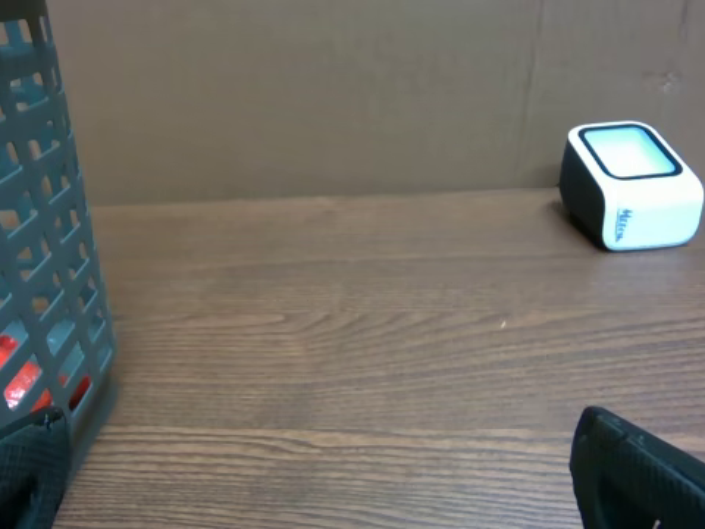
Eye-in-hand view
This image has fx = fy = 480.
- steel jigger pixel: not in this picture
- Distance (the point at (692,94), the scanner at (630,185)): 20.2 centimeters
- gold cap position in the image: not found
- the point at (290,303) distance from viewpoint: 41.9 centimeters
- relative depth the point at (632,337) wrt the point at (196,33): -17.8 centimeters
